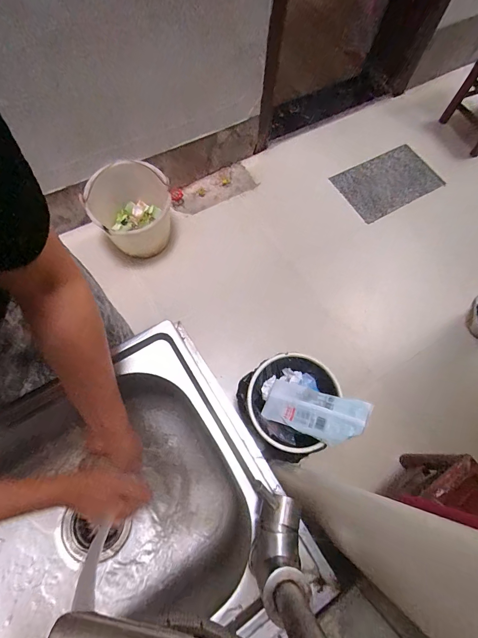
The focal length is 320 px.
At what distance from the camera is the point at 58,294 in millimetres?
310

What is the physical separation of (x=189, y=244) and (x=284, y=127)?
0.772 metres

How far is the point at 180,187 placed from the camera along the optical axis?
4.599 feet

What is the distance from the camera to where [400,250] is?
1413 mm

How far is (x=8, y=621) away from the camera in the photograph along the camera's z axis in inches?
18.58

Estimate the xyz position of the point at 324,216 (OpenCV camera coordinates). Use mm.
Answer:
(375, -452, 1411)

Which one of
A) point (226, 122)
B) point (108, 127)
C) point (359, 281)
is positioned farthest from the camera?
point (359, 281)

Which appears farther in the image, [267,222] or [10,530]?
[267,222]

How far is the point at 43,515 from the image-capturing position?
1.721 ft

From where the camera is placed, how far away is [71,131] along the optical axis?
1.073 meters

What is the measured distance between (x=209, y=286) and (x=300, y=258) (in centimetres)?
42.3

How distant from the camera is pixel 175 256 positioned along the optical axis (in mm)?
1381

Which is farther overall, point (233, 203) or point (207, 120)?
point (233, 203)

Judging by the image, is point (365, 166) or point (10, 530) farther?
point (365, 166)

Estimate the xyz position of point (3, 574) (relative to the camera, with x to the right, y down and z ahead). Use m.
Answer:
(-0.363, 0.392, 0.493)

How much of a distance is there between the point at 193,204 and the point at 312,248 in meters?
0.561

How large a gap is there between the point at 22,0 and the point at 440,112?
5.387 ft

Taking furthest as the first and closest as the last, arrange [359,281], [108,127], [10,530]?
[359,281], [108,127], [10,530]

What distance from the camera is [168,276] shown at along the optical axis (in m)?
1.356

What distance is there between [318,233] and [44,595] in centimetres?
138.4

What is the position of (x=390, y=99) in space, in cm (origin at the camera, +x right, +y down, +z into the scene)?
(74.5, -107.9, 157.7)

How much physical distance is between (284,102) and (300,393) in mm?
1374

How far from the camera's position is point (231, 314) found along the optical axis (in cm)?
136.3
